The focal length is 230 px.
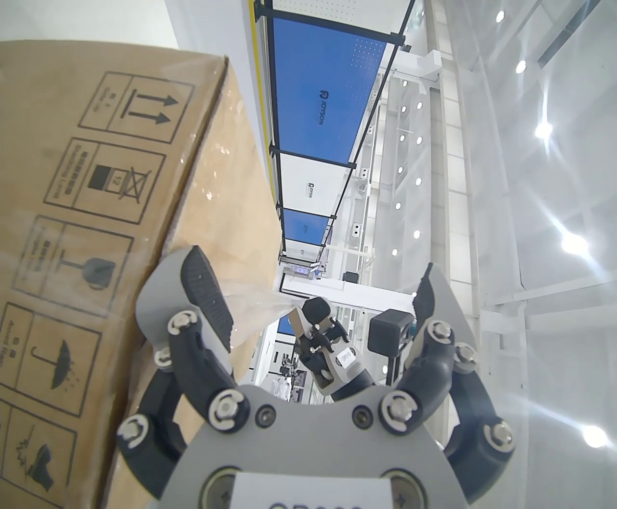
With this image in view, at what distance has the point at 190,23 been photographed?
3.419 ft

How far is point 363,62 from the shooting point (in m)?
1.945

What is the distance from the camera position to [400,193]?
816.1 cm

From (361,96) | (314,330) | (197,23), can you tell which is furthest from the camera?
(361,96)

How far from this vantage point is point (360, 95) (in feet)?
7.289

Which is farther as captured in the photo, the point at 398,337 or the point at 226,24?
the point at 226,24

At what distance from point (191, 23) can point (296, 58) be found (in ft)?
4.019

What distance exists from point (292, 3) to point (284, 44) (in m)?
0.308

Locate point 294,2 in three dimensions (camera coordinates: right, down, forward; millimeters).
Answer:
(-158, -1908, 1612)

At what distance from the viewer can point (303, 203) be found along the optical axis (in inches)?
160.26

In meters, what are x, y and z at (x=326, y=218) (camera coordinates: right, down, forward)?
(0.237, -0.690, 4.429)

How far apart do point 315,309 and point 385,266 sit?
8.093 meters

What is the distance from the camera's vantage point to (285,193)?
3.890 metres

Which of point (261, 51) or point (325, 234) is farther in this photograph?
point (325, 234)

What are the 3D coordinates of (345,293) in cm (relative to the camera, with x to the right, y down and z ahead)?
(95.0, 119.7, 703.9)

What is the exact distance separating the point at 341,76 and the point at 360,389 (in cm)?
257.7

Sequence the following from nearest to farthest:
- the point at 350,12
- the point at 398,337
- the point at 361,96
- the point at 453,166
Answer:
the point at 398,337
the point at 350,12
the point at 361,96
the point at 453,166

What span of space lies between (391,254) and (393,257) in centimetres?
12.0

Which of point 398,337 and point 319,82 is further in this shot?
point 319,82

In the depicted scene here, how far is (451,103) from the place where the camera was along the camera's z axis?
24.593 feet

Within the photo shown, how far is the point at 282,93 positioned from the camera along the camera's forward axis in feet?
7.640

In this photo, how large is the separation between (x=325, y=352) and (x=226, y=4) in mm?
2008

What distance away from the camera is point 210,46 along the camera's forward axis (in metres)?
1.256
